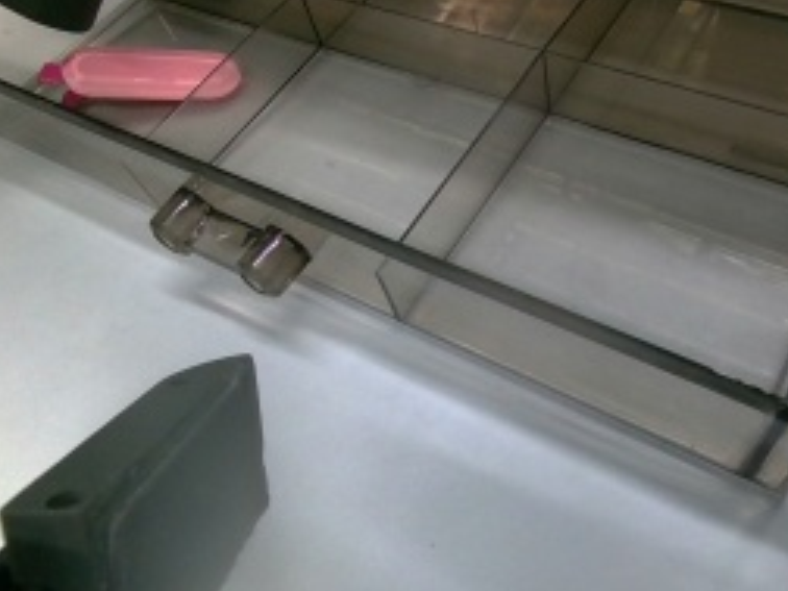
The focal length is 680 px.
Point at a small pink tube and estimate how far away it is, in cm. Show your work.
Pixel: (104, 73)
Opposite edges: (42, 73), (239, 73)
Size in the image = 239 - 42 = 197 px
Physical size ~ 5.3 cm
Depth = focal length * physical size / size in the image = 680 * 5.3 / 197 = 18.3 cm
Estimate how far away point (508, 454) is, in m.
0.125
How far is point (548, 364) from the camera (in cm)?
13.3
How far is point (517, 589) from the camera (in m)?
0.112
